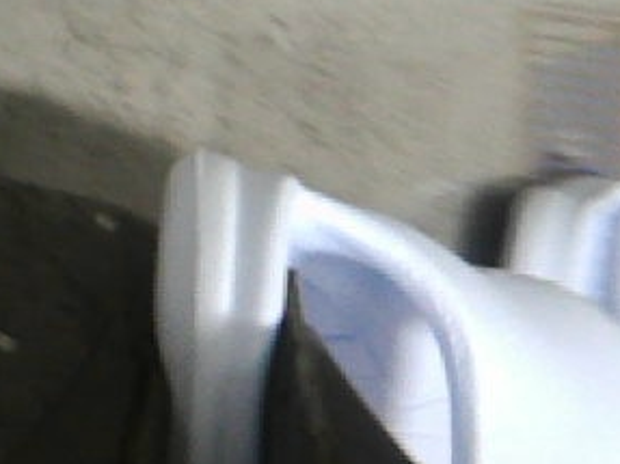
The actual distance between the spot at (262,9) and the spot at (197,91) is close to 3.1 cm.
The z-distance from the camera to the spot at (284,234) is 12.7 cm.
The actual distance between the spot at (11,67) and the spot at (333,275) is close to 6.3 cm.
